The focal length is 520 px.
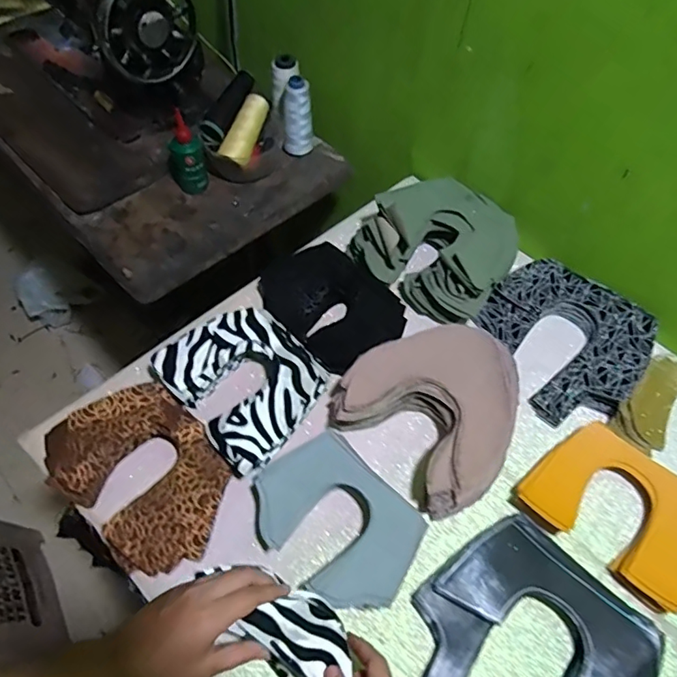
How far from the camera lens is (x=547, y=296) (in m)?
0.640

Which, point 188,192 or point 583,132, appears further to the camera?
point 188,192

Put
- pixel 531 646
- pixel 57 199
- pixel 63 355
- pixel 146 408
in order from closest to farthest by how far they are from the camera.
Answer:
pixel 531 646, pixel 146 408, pixel 57 199, pixel 63 355

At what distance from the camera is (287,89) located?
726 millimetres

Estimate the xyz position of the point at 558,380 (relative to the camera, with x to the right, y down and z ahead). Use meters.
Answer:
(0.246, 0.047, 0.582)

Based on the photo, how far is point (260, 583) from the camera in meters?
0.420

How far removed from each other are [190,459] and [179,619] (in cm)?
16.6

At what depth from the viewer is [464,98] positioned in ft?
2.099

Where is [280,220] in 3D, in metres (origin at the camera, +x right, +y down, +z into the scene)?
(-0.084, -0.170, 0.746)

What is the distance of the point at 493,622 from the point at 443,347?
262 mm

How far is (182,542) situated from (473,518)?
0.281 meters

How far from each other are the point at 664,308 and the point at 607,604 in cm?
33.6

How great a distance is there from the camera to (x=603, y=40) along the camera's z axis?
0.502m

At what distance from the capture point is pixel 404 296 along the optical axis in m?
0.651

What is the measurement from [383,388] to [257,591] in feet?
0.733

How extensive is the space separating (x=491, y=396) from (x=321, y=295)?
231 millimetres

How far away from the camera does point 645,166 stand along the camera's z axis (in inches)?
20.88

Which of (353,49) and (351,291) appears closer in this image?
(351,291)

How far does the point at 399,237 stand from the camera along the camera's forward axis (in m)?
0.622

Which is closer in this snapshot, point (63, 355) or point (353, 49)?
point (353, 49)

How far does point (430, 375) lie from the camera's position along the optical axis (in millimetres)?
548

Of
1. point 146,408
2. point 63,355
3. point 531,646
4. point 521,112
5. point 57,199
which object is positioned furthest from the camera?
point 63,355

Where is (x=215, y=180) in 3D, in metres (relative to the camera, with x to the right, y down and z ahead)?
(-0.177, -0.227, 0.751)
